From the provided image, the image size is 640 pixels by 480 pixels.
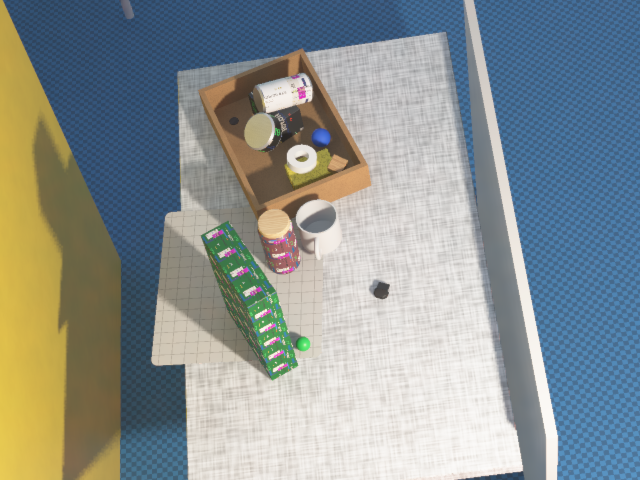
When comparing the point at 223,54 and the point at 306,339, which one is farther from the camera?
the point at 223,54

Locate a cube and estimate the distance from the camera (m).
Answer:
(337, 164), 3.039 m

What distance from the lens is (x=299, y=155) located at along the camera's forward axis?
3097 millimetres

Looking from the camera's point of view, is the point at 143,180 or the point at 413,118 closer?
the point at 413,118

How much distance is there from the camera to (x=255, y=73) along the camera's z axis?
3223mm

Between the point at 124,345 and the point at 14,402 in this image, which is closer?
the point at 14,402

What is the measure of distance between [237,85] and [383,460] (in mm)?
986

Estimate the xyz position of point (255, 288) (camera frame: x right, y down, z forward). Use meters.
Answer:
(-0.121, 0.091, 2.631)

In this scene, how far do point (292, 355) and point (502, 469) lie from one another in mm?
472

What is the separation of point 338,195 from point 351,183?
41 mm

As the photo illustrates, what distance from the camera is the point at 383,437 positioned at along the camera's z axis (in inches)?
107.97

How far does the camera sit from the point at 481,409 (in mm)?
2748

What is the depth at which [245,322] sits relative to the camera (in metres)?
2.758

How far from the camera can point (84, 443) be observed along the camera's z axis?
330.8 cm

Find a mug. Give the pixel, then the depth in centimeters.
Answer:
[319,227], 303.7 centimeters

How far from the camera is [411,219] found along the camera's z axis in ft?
9.916

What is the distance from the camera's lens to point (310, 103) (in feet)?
10.619

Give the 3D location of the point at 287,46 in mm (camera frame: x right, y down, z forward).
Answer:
(-101, -602, 4380)

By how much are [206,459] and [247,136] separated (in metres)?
0.753
